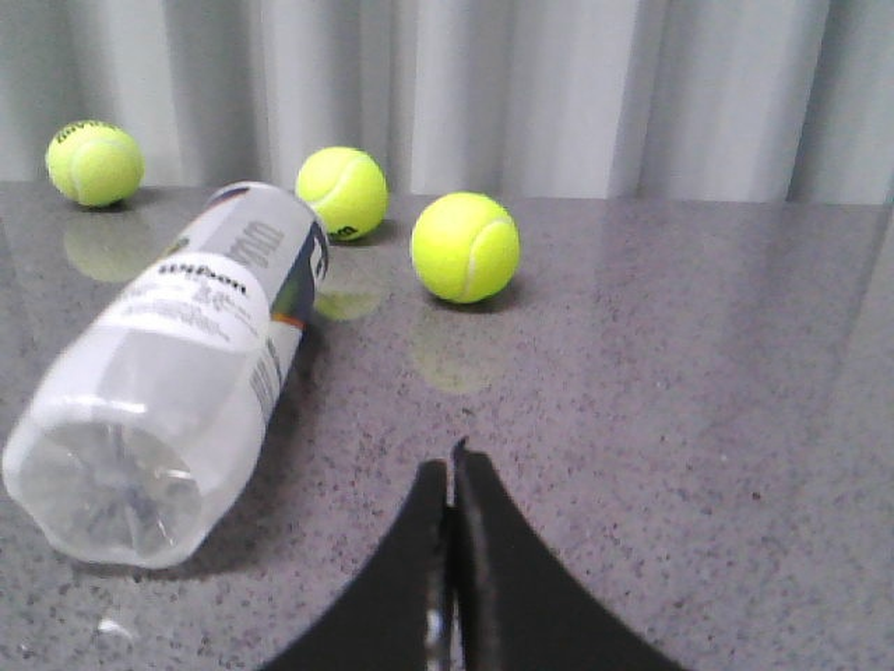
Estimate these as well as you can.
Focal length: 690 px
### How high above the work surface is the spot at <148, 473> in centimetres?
4.2

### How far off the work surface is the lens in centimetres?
18.3

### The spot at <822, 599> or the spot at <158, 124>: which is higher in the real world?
spot at <158, 124>

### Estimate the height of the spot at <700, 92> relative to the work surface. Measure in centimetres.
9.7

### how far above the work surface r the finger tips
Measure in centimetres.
10.3

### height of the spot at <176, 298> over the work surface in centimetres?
7.3

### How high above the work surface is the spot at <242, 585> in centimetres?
0.0

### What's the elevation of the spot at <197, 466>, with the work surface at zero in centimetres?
4.4

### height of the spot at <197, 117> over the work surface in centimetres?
6.0

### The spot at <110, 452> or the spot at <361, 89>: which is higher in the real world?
spot at <361, 89>

